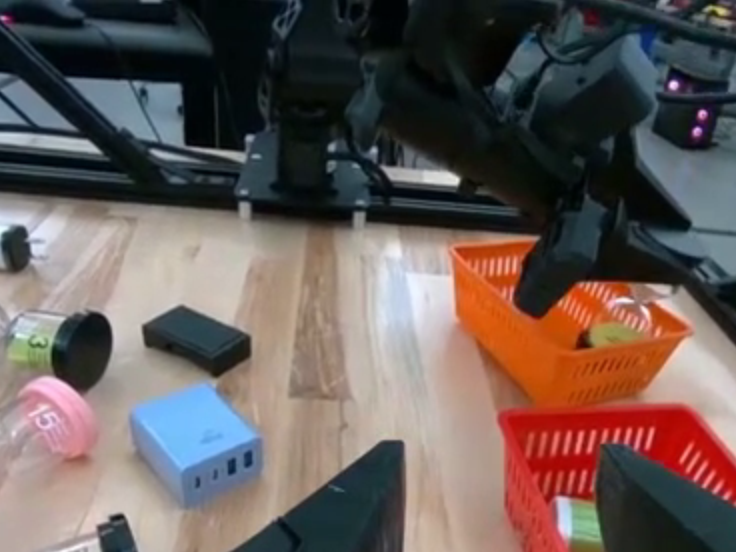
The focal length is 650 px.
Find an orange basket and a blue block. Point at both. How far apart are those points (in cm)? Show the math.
Orange basket: pixel (567, 377), depth ≈ 40.1 cm
Blue block: pixel (197, 445), depth ≈ 31.8 cm
Gap in the image plane ≈ 20.0 cm
Depth gap = 40.1 - 31.8 = 8.3 cm
Total distance = √(gap in the image plane² + depth gap²) = √(20.0² + 8.3²) = 21.7 cm
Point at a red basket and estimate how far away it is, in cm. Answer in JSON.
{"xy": [553, 437], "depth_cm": 33.5}
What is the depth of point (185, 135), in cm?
104.2
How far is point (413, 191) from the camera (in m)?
0.691
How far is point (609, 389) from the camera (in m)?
0.430
